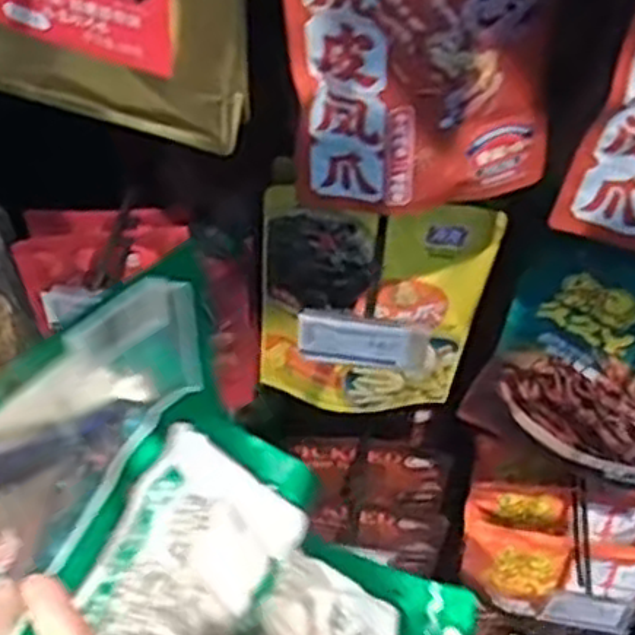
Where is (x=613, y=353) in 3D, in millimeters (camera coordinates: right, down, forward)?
(227, 28, 719)

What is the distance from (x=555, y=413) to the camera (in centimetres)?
80.5

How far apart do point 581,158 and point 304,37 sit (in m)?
0.185

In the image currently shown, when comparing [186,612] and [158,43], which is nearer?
[186,612]

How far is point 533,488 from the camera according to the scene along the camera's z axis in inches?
37.54

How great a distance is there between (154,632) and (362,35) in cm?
33.7

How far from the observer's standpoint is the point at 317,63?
534 millimetres

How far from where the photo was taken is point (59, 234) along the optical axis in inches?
27.54

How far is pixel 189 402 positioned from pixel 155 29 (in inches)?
9.91

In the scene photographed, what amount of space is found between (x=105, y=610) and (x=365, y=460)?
2.112 feet

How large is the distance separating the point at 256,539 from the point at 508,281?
439 millimetres

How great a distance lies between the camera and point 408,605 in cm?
41.2

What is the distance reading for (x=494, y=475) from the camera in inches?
38.93

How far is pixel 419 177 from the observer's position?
0.584 meters

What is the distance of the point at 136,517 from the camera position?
339mm

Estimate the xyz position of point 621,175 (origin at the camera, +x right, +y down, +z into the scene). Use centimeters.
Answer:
(18.2, -8.5, 56.8)

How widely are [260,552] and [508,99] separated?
33.2 cm

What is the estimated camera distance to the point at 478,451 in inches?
38.97

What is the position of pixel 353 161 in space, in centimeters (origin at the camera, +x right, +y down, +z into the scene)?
(2.2, -9.6, 58.0)

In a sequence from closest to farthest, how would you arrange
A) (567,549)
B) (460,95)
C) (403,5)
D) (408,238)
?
1. (403,5)
2. (460,95)
3. (408,238)
4. (567,549)

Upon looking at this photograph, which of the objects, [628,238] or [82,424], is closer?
[82,424]

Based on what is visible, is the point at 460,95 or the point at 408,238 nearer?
the point at 460,95

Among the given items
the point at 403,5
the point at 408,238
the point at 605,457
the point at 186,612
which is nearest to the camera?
the point at 186,612
